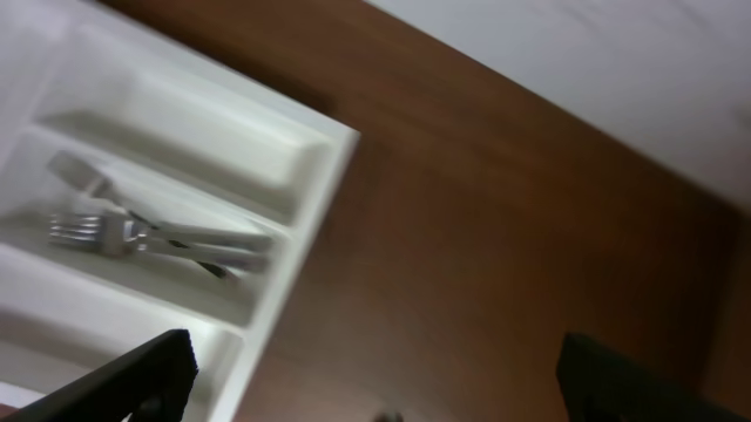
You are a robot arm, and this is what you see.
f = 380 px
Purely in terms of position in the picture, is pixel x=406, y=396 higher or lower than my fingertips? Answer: lower
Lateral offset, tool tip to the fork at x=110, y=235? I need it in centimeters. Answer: 25.6cm to the left
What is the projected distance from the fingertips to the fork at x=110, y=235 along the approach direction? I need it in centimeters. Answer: 25.1cm
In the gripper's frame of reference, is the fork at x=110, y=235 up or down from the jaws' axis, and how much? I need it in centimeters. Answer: 10.4cm down
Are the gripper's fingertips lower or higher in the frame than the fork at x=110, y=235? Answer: lower
